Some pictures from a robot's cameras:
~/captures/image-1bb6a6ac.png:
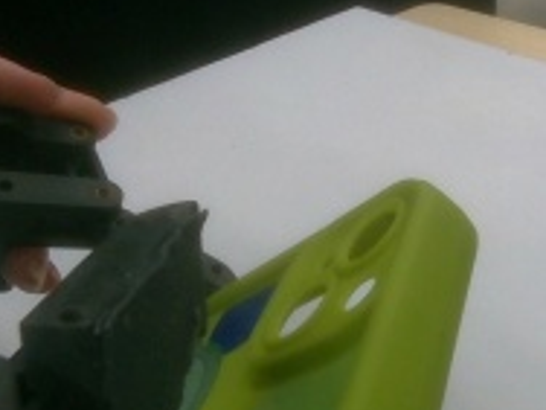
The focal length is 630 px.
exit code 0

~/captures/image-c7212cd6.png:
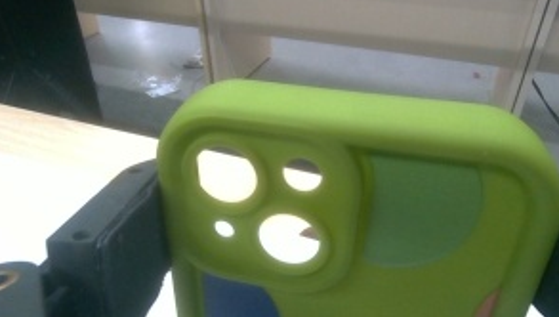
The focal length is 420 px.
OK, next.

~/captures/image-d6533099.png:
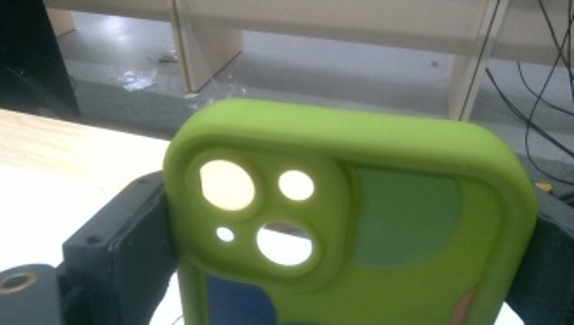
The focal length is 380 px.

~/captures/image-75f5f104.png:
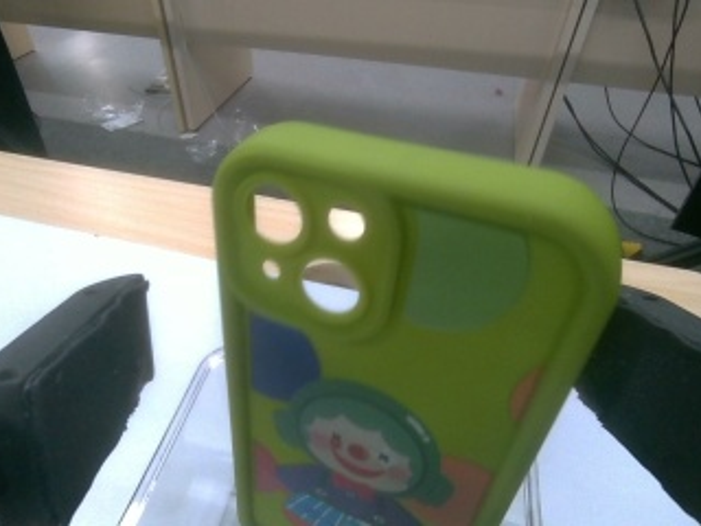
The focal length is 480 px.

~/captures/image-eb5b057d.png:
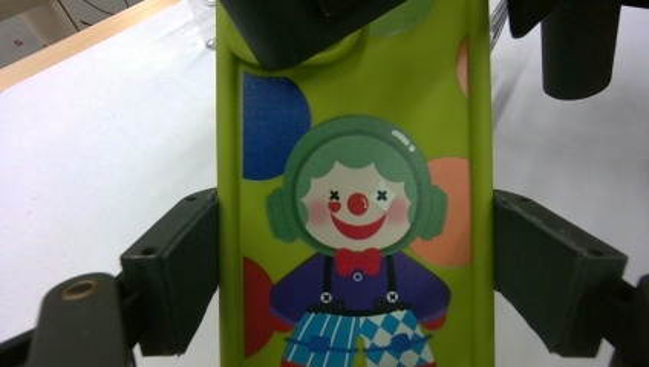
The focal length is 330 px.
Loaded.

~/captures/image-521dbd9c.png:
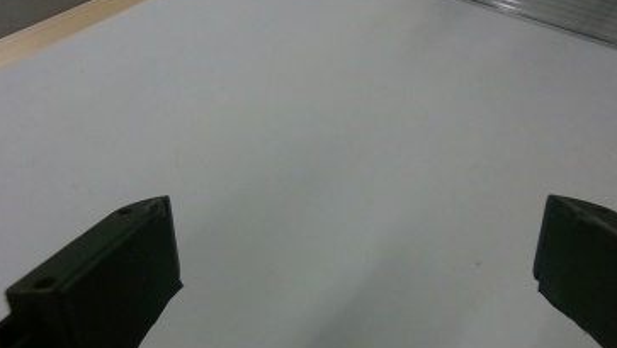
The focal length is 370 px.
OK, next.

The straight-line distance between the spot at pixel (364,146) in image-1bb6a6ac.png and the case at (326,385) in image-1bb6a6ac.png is 32.3cm.
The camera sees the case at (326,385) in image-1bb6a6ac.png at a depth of 9.2cm.
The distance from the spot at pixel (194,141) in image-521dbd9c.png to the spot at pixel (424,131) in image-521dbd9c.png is 14.1cm.
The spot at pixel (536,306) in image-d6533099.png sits 7.9cm from the camera.
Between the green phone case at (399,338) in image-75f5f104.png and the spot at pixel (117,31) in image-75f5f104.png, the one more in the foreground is the green phone case at (399,338) in image-75f5f104.png.
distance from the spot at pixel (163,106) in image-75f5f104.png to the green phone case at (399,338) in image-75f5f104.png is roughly 201.9cm
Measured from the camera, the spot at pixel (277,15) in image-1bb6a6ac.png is 110.6cm away.
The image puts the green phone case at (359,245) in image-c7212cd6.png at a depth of 8.4cm.
